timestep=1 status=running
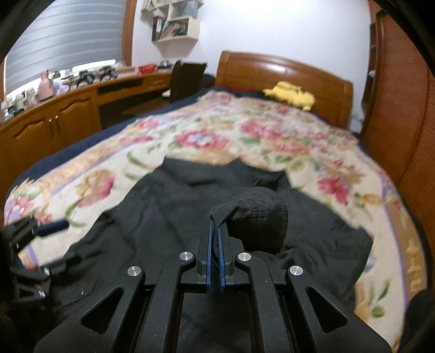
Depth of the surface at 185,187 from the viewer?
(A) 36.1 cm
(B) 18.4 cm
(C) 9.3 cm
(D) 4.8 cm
A
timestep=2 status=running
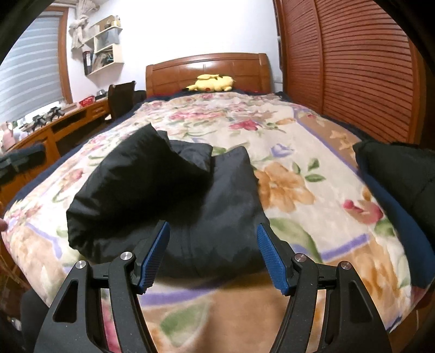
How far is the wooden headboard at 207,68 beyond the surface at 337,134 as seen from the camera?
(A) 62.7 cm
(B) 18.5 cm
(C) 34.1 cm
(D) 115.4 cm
D
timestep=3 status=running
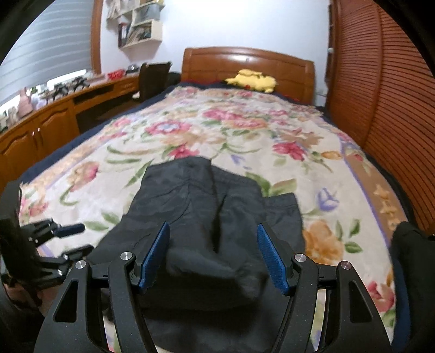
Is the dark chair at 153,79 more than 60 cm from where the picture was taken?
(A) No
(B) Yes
B
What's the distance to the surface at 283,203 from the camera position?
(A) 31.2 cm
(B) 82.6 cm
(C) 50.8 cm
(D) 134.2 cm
A
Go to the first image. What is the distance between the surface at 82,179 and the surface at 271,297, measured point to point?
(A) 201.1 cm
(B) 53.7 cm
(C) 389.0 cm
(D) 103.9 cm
B
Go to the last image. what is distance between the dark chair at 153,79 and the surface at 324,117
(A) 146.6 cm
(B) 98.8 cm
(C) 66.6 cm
A
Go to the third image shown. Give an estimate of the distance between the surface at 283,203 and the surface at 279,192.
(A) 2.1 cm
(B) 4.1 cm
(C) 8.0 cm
C
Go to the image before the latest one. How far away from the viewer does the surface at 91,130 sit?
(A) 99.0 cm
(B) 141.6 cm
B
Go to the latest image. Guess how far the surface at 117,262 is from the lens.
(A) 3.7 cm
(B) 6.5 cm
B
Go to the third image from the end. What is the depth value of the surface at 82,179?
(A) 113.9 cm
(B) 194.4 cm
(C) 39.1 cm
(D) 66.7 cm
C
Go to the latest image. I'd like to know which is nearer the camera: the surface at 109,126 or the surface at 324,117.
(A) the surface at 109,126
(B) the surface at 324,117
A
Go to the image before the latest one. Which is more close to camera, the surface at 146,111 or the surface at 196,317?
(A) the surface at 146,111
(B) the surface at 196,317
B
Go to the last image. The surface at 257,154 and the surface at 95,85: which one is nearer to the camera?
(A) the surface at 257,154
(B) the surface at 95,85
A
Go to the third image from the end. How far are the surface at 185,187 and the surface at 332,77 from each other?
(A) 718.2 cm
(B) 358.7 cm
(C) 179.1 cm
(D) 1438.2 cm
C
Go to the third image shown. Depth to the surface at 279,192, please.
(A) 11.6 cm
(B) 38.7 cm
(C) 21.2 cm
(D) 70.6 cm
B
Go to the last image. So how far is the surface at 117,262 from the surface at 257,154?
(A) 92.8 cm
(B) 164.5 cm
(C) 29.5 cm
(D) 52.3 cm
D
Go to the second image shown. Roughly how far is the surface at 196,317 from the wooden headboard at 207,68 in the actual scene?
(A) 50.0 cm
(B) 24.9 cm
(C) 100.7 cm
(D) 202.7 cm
D
